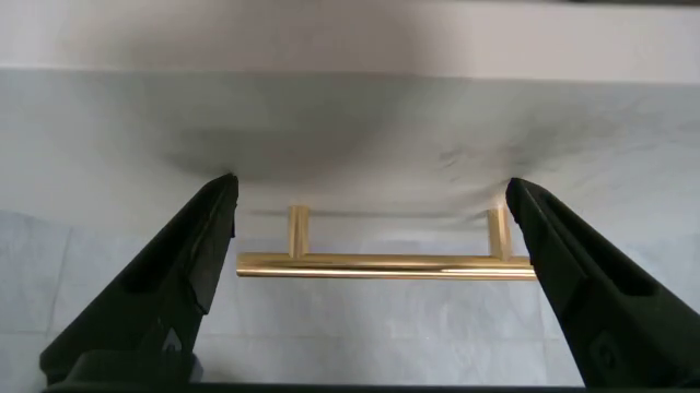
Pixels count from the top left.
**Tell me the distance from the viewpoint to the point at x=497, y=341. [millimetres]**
about 620 millimetres

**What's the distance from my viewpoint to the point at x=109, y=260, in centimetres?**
about 63.8 centimetres

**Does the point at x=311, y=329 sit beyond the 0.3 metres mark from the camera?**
yes

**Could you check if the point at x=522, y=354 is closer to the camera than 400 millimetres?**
no

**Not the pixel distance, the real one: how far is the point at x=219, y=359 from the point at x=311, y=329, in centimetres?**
about 15.7 centimetres

